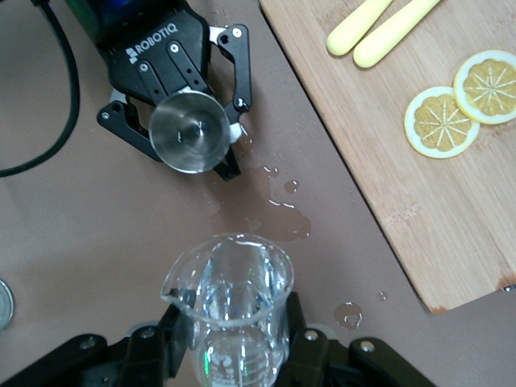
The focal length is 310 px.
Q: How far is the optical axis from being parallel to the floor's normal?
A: 11 degrees.
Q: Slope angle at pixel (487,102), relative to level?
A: 4 degrees.
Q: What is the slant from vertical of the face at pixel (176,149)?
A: 56 degrees.
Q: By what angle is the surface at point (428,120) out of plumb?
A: 89 degrees.
